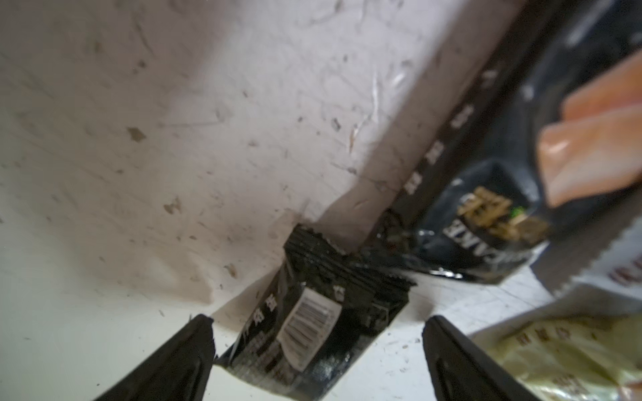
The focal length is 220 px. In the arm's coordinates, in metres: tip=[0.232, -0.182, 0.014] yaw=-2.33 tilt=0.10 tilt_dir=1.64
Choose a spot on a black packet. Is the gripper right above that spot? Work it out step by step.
Black packet: at (328, 304)
Spot straight below the gripper: (320, 326)
Gap right in the picture ≈ 0.004 m
Gap up in the picture ≈ 0.027 m
Picture right, in the arm's axes = (cos(yaw), sin(yaw)) = (cos(-2.33), sin(-2.33)) = (-0.688, -0.725)
Picture up, in the arm's axes = (-sin(yaw), cos(yaw)) = (0.725, -0.688)
Move = gap right * picture right + gap up * picture up = 0.004 * (-0.688, -0.725) + 0.027 * (0.725, -0.688) = (0.017, -0.021) m
New position = tip + move = (0.232, -0.182) + (0.017, -0.021) = (0.249, -0.203) m
Distance to move = sqrt(0.017^2 + (-0.021)^2) = 0.027 m
Lined up (within 0.02 m)? 0.027 >= 0.02, so no
